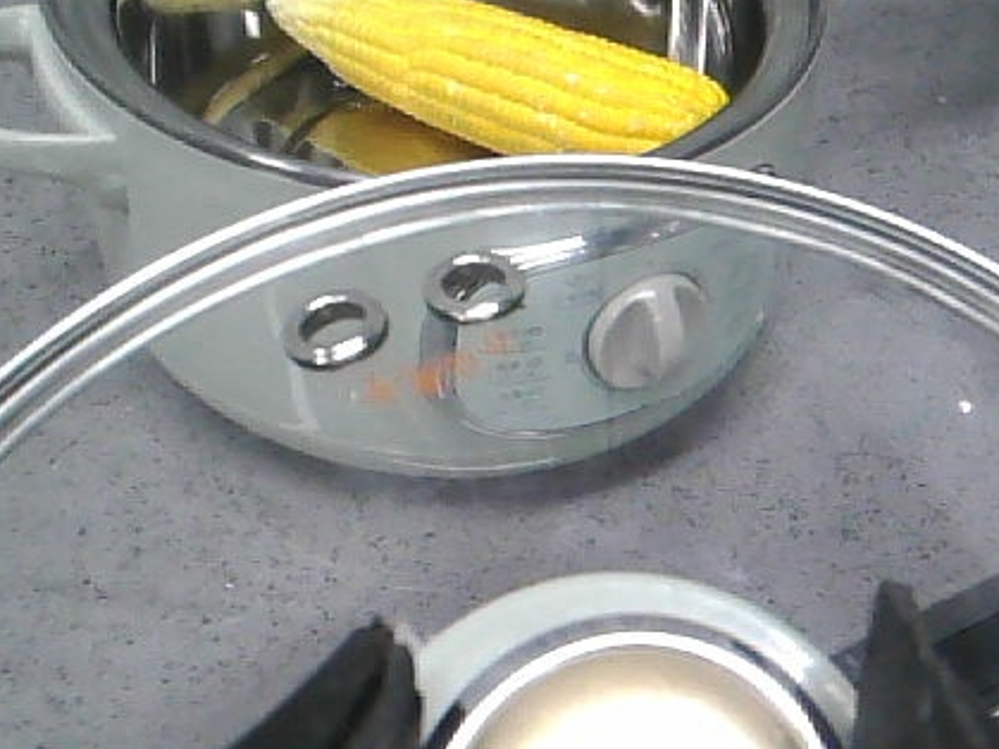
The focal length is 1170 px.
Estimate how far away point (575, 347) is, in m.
0.336
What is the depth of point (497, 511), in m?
0.400
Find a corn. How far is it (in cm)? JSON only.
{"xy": [520, 84], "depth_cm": 40.2}
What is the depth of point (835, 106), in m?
0.572
